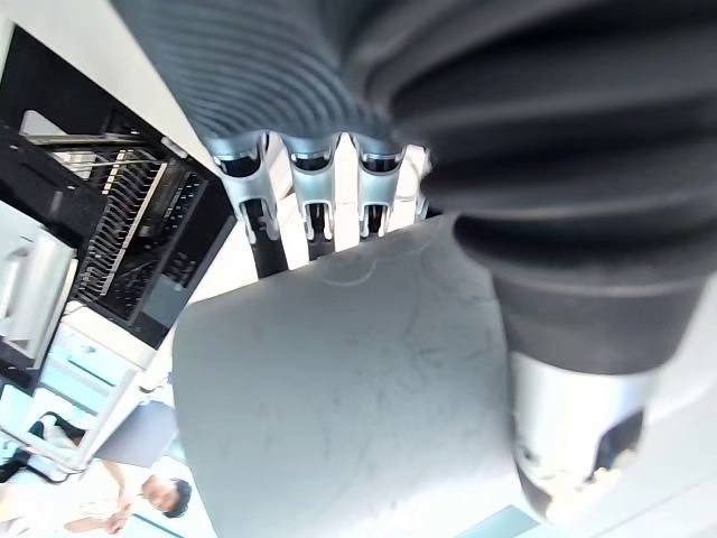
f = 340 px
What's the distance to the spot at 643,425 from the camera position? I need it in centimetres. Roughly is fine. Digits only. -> 7
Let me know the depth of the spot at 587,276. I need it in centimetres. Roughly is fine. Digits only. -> 5
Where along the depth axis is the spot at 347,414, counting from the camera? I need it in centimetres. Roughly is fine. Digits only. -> 8
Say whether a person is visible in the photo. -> Yes, at the lower left.
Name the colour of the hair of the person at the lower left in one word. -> Black
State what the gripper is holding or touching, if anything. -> Nothing that can be clearly seen.
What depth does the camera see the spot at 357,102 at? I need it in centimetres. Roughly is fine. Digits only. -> 6
